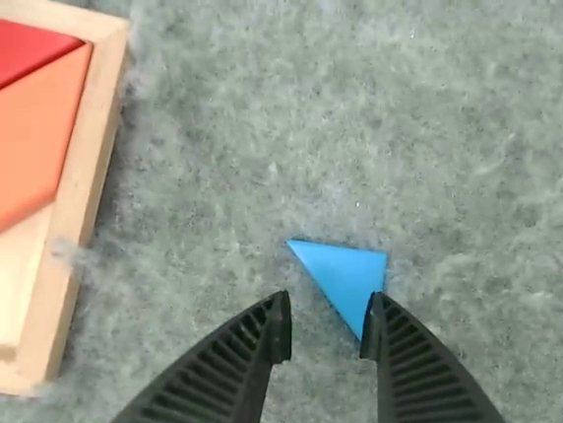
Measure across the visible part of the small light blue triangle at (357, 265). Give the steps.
Actual span ≈ 2.3 cm
Opposite edges: (323, 291), (377, 251)
Span in the image = √((377 - 323)² + (291 - 251)²) = 67 px
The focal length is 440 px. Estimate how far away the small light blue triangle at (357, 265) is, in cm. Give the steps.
Distance = focal length × actual span / span in the image = 440 × 2.3 / 67 = 15.1 cm
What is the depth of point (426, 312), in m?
0.16
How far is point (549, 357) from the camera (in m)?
0.17
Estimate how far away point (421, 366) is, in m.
0.10
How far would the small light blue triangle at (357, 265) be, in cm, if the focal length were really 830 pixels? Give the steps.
Distance = focal length × actual span / span in the image = 830 × 2.3 / 67 = 28.5 cm
